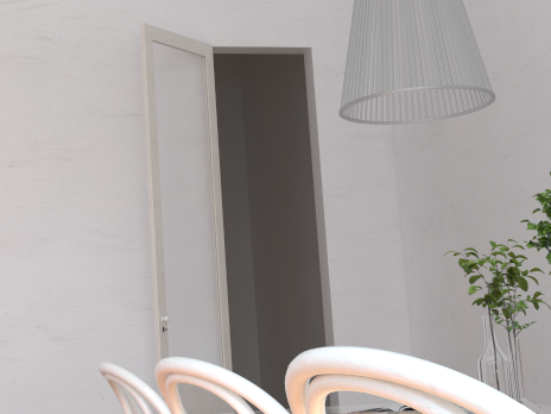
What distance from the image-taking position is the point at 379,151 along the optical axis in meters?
4.55

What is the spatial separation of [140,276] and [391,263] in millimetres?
1062

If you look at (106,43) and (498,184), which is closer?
(498,184)

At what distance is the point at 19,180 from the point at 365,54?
238 cm

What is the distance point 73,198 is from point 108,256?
271mm

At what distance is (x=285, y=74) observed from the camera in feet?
19.4

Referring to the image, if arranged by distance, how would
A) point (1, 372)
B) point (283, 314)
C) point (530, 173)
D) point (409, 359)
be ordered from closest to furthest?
point (409, 359) < point (530, 173) < point (1, 372) < point (283, 314)

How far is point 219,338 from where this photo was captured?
416 cm

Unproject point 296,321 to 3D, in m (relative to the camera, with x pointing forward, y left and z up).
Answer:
(5.84, -0.11, -0.63)

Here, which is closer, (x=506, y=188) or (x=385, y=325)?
(x=506, y=188)

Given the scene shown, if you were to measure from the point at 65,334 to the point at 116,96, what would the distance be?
3.22 feet

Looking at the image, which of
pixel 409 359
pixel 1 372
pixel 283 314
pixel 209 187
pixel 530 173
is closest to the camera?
pixel 409 359

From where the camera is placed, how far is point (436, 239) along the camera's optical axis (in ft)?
13.8

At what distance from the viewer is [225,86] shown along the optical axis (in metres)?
6.74

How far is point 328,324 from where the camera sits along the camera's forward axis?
4.42m

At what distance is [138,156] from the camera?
166 inches

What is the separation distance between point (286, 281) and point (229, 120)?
1259mm

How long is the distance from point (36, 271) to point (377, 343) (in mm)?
1424

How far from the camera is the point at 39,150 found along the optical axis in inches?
162

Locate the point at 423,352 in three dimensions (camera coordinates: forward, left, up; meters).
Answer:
(4.35, -0.59, -0.58)

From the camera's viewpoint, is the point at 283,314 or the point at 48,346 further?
the point at 283,314

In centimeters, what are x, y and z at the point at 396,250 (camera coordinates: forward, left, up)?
(450, -50, -18)

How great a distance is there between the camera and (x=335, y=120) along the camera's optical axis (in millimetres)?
4509
